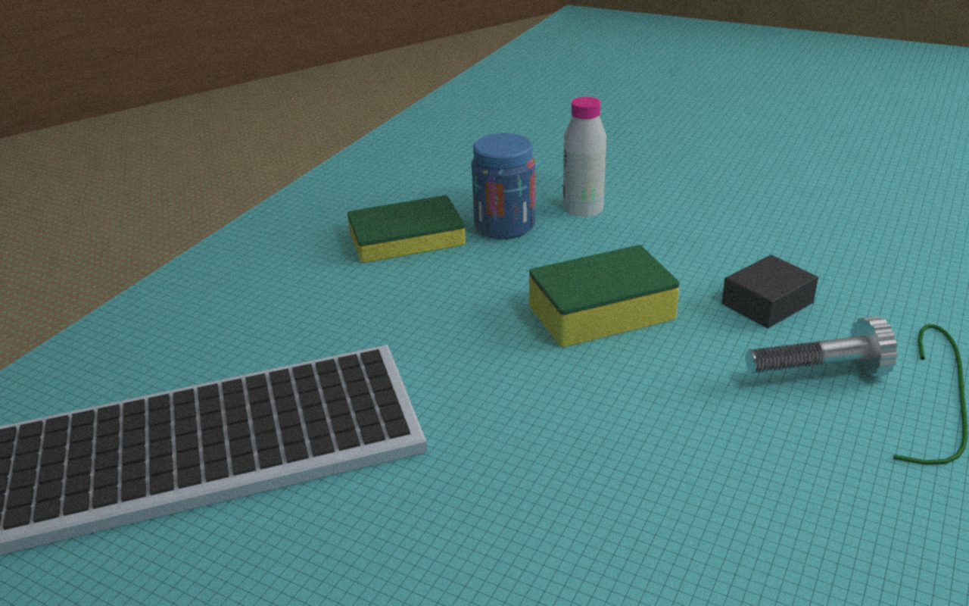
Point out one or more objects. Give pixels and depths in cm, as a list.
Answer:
- bottle [584,159]: 95.2 cm
- box [769,291]: 80.0 cm

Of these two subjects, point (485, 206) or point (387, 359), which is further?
point (485, 206)

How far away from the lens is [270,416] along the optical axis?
0.701 metres

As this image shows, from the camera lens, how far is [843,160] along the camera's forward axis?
3.560ft

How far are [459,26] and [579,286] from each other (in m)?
3.728

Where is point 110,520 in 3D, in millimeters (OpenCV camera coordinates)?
(-256, 149, 626)

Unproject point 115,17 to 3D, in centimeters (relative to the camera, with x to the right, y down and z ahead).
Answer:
(-139.5, -108.0, 345.3)

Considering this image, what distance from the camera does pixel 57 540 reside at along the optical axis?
62.1 cm

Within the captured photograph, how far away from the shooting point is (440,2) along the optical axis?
4.180 meters

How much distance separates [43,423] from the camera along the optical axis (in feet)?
2.320

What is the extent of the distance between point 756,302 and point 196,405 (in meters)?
0.480

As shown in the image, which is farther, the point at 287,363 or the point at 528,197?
the point at 528,197

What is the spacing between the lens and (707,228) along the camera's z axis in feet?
3.143

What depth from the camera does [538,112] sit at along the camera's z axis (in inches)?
49.04

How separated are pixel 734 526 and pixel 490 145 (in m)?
0.466

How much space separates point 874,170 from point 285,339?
0.701m

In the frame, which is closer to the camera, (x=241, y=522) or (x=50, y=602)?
(x=50, y=602)

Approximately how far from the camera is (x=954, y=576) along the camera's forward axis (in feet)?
1.878
